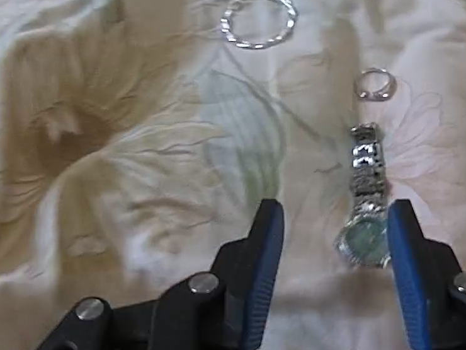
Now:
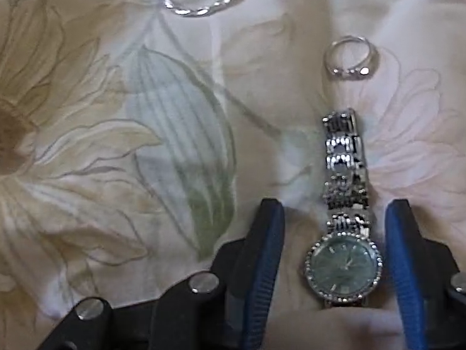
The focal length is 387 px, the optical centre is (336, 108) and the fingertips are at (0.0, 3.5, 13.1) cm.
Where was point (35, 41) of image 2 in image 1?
[121, 60]
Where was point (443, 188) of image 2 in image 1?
[442, 179]
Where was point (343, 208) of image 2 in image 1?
[367, 196]
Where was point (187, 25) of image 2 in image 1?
[248, 55]
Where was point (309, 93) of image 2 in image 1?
[342, 110]
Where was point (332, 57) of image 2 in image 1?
[361, 83]
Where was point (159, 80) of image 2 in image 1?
[227, 94]
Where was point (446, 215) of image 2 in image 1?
[444, 199]
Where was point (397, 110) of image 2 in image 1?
[409, 122]
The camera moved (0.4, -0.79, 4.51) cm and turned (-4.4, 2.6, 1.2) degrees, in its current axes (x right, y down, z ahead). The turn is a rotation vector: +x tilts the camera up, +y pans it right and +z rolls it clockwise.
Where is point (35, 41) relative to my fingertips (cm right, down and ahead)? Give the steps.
Match in image 1: (121, 60)
Lens distortion: too large to triangulate
Depth by eye ~ 11.5 cm
Right of the camera ~ -11.7 cm
Down from the camera ~ -2.6 cm
From the fingertips = (right, down, depth) - fingertips = (-11.7, -2.6, 11.5) - (0.0, 3.5, 13.1) = (-11.7, -6.1, -1.6) cm
Between the fingers? no
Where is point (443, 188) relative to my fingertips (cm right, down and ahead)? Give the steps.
Match in image 1: (442, 179)
Lens distortion: small
With the camera's turn undone = (442, 179) rotated by (4.4, -2.6, -1.2) degrees = (423, 146)
Parallax in y = 146 - 188 = -42 px
Pixels from centre = 146 - 108 = 38 px
Depth = (focal length * move down - pixels from centre * move ahead) / parallax = (387 * (-0.79) - 38 * 4.51) / (-42) = (-305.73 - 171.38) / (-42) = -477.11 / (-42) = 11.4 cm
Right of the camera ~ 3.3 cm
Down from the camera ~ 2.5 cm
From the fingertips = (right, down, depth) - fingertips = (3.3, 2.5, 11.4) - (0.0, 3.5, 13.1) = (3.3, -1.0, -1.7) cm
Between the fingers? maybe
